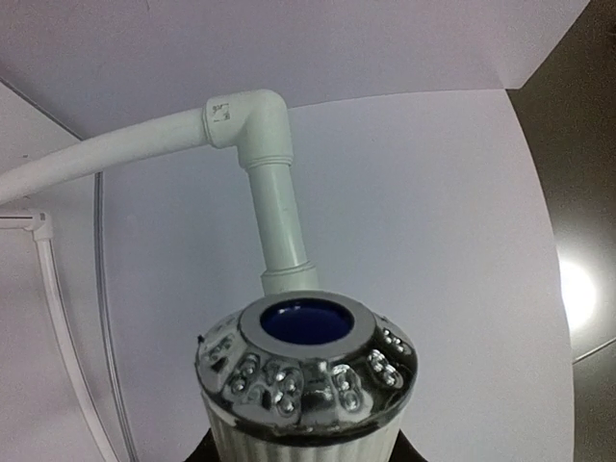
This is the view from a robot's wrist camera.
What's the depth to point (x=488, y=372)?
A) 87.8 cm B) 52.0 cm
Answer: B
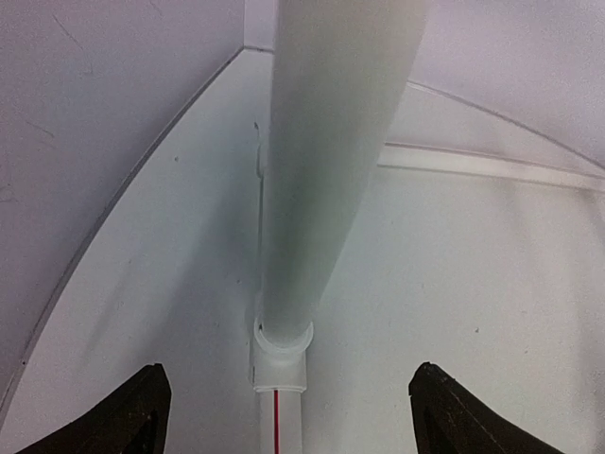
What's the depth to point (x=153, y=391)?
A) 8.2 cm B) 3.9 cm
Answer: A
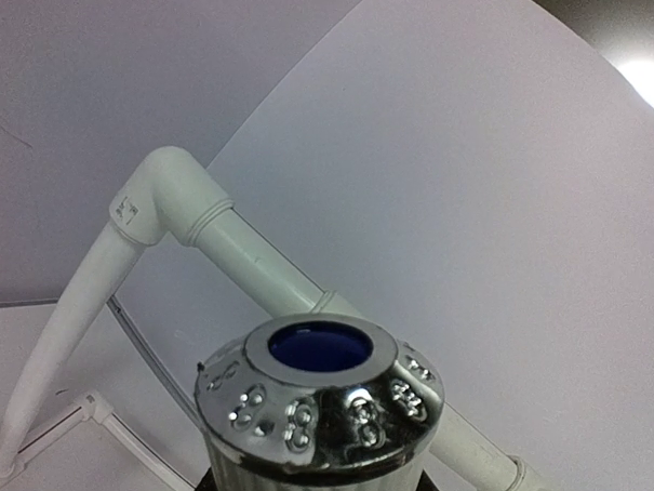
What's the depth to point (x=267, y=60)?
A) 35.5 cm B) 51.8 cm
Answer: B
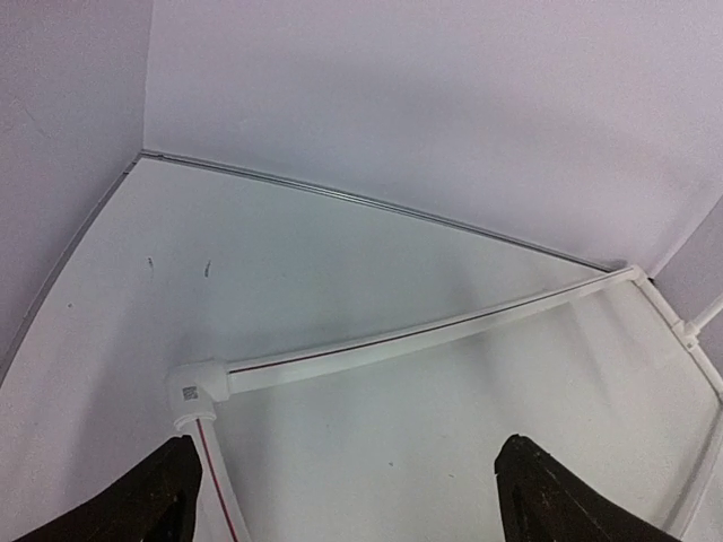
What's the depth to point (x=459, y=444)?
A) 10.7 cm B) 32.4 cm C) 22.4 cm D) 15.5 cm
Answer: B
